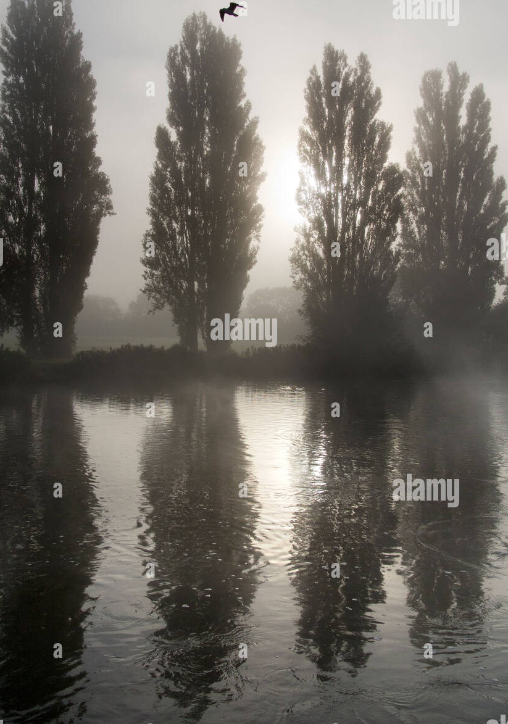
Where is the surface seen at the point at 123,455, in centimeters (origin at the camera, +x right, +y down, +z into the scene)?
(-200, 144, 1012)

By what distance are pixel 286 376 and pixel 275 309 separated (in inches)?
1901

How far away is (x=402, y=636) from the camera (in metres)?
4.11

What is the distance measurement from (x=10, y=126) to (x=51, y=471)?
72.4 feet

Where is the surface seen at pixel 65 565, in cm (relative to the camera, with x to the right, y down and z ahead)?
(-152, 164, 533)

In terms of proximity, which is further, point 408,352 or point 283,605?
point 408,352

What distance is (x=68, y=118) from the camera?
27516mm

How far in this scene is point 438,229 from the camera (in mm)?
33647

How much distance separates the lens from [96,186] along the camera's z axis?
92.3ft

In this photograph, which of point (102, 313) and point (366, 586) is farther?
point (102, 313)

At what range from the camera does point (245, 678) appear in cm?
357

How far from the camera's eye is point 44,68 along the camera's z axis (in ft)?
89.5

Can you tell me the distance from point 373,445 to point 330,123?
2105cm

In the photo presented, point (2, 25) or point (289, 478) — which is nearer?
point (289, 478)

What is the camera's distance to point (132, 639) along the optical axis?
157 inches

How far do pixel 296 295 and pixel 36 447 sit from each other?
220 feet

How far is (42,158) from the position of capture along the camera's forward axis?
2682 centimetres

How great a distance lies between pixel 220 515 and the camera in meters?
6.97

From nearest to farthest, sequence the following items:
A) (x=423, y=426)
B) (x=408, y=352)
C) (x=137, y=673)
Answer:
1. (x=137, y=673)
2. (x=423, y=426)
3. (x=408, y=352)

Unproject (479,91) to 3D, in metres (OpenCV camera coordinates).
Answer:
(11.67, -14.00, 34.28)

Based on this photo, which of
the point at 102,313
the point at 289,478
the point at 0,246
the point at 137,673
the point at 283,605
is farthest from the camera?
the point at 102,313

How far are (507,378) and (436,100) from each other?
51.7ft

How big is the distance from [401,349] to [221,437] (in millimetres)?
18320
